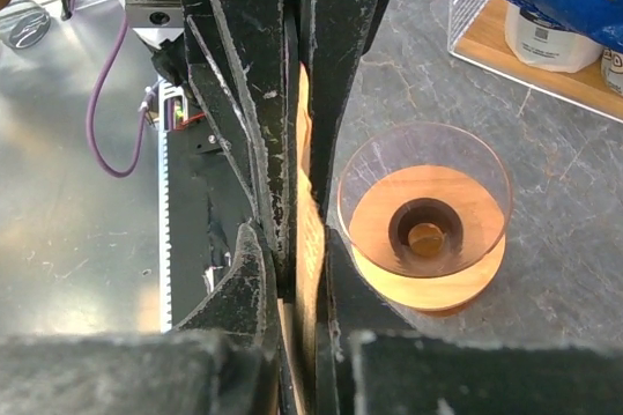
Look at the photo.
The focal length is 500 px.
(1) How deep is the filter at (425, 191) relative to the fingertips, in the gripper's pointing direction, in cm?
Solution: Approx. 17.2cm
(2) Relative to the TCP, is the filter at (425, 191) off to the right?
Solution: Yes
